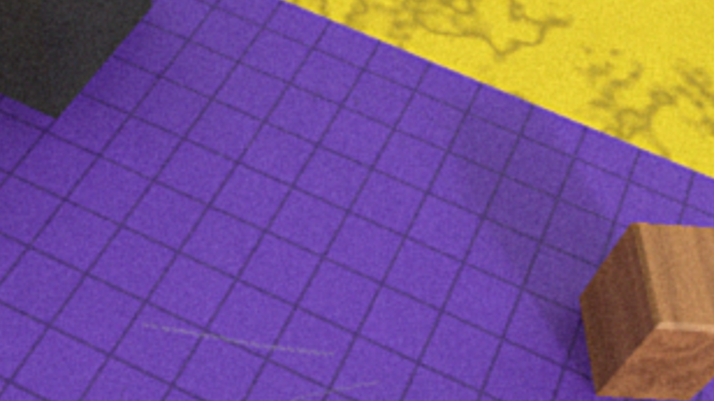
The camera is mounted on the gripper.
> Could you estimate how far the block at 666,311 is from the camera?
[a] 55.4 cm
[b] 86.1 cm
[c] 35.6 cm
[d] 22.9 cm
[d] 22.9 cm
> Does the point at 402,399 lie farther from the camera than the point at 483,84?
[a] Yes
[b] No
[b] No
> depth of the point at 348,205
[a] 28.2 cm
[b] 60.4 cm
[a] 28.2 cm
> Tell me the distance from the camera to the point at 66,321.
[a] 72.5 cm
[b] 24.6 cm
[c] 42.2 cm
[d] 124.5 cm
[b] 24.6 cm
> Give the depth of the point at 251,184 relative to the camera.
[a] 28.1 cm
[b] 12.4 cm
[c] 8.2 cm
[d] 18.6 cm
[a] 28.1 cm
